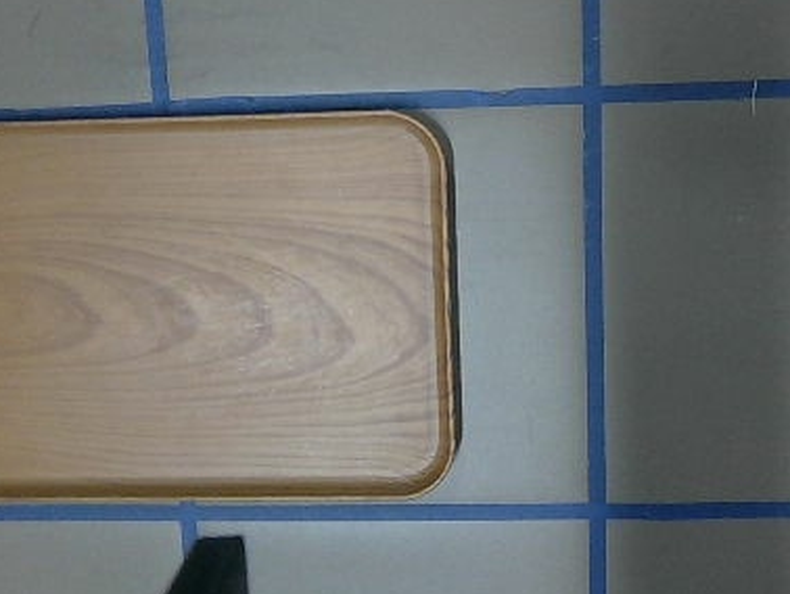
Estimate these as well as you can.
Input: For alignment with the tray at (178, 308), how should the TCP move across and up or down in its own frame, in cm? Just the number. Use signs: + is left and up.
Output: [+17.6, -4.2]
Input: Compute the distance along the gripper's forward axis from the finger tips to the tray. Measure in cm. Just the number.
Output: 39.5
